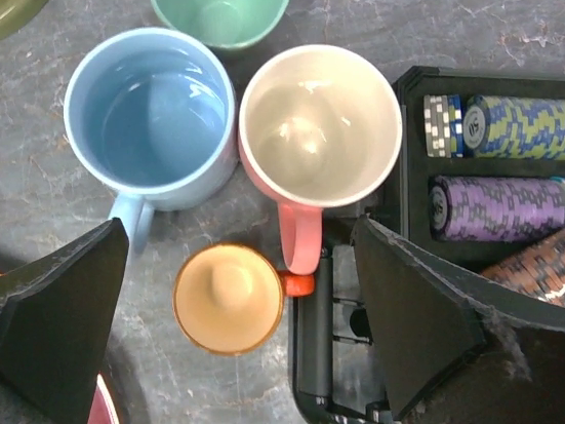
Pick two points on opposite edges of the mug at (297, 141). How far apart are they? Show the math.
Physical span ≈ 7.7 cm
Endpoints: (242, 98), (366, 195)
Span in the image = √((366 − 242)² + (195 − 98)²) = 157 px
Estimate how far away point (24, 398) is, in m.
0.08
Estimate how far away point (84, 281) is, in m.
0.11
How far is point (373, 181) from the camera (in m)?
0.22
